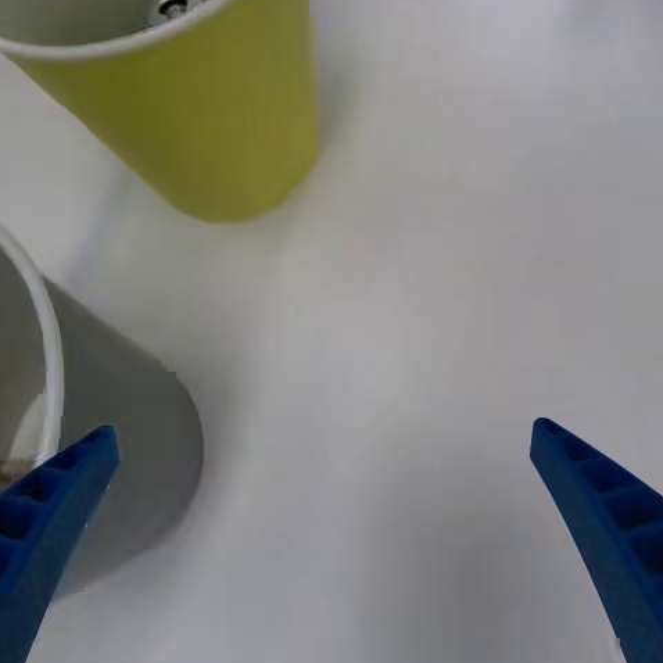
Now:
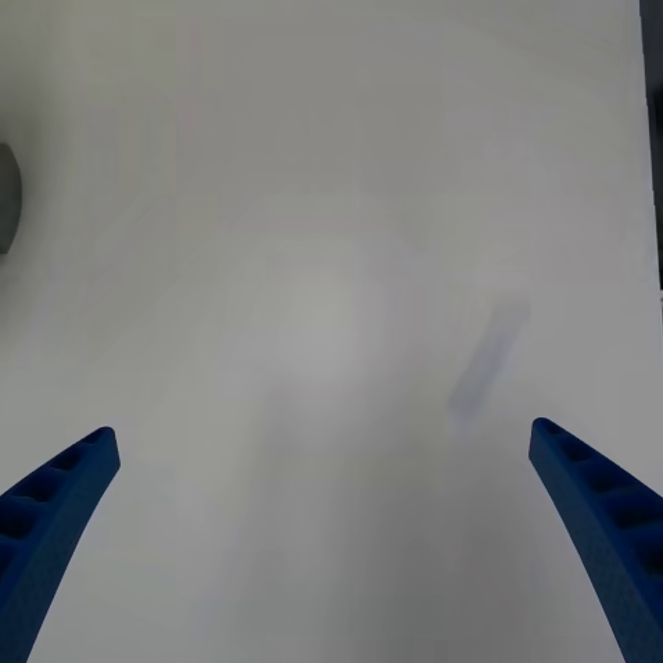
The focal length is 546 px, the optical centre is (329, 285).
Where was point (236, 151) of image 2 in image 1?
[414, 501]
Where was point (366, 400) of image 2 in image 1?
out of view
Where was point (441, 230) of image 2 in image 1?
out of view
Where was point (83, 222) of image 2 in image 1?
[252, 528]
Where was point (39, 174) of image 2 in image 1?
[221, 462]
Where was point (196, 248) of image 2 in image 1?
[355, 596]
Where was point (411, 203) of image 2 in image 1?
[585, 619]
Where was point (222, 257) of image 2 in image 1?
[379, 614]
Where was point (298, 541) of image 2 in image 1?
out of view
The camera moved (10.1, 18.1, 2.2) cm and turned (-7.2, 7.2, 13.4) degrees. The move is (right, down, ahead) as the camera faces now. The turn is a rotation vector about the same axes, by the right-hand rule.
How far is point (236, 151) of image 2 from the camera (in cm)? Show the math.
Match in image 1: (414, 501)
Lens distortion: small
With the camera's turn undone = (414, 501) rotated by (7.2, -7.2, -13.4) degrees = (381, 407)
Parallax in y = 407 - 151 = 256 px
Pixels from centre = 407 - 285 = 122 px
Depth = (focal length * move down - pixels from centre * move ahead) / parallax = (546 * 18.1 - 122 * 2.2) / 256 = (9882.6 - 268.4) / 256 = 9614.2 / 256 = 37.6 cm
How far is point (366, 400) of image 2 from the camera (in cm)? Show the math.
Match in image 1: out of view, so can't triangulate
Depth by eye ≈ 33.5 cm
